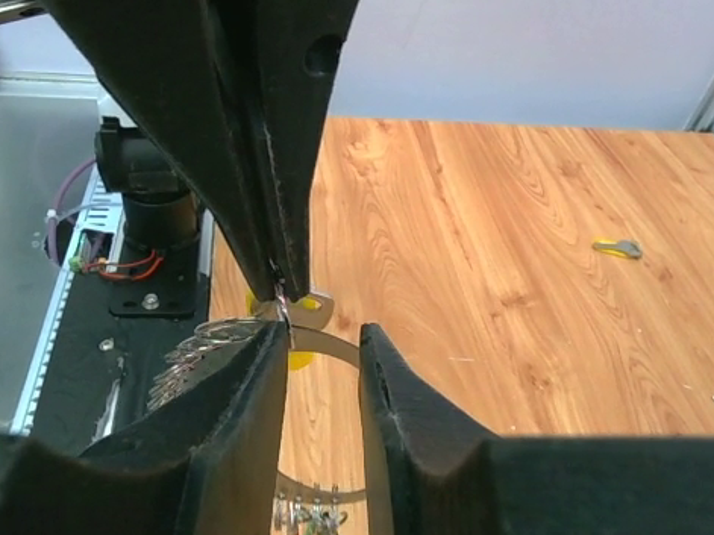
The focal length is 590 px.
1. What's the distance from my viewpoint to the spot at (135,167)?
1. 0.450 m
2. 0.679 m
1
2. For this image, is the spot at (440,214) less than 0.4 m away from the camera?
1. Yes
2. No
2
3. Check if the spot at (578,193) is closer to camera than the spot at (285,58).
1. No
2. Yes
1
